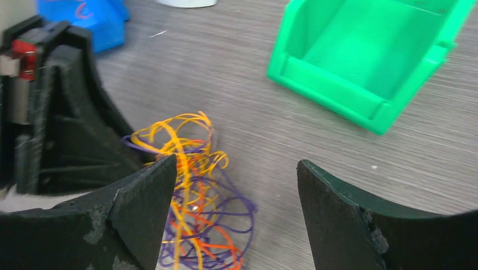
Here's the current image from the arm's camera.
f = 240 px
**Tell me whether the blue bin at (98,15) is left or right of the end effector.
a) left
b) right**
a

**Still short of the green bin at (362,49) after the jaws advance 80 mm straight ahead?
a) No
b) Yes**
b

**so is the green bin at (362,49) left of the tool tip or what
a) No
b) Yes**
a

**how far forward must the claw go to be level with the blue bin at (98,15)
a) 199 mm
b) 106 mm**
a

